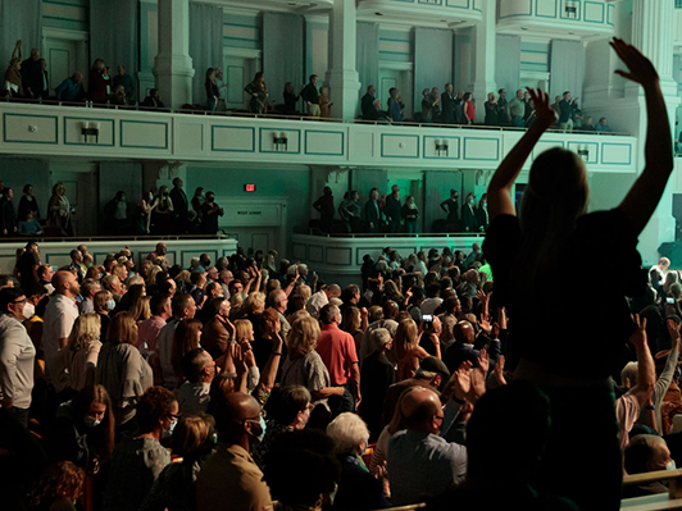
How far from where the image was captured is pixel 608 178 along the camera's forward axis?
22850 mm

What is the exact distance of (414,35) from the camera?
2190 cm

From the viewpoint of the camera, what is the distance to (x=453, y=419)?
465 cm

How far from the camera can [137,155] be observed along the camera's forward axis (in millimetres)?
16935

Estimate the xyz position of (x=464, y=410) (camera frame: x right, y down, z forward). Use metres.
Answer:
(0.66, 0.83, 4.58)

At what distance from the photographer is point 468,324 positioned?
657 cm

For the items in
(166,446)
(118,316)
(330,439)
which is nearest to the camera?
(330,439)

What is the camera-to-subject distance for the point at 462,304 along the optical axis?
29.3 feet

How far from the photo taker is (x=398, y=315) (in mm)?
7656

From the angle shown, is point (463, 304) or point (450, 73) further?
point (450, 73)

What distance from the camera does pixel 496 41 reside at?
22458 mm

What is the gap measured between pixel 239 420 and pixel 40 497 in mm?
887

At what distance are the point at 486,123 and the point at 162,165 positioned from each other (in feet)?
25.1

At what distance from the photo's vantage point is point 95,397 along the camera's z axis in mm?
4647

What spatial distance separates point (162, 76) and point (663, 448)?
15669 millimetres

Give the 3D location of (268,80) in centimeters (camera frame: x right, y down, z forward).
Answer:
(-173, -421, 2075)

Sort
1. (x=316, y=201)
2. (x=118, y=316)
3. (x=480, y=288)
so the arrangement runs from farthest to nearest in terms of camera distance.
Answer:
(x=316, y=201), (x=480, y=288), (x=118, y=316)

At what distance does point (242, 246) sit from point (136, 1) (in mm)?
5939

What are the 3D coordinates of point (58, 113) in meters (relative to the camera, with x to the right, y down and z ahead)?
(-5.20, -2.62, 16.13)

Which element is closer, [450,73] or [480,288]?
[480,288]

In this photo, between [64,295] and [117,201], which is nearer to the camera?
[64,295]

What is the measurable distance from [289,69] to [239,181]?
3.01m

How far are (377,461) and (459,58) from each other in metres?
19.1
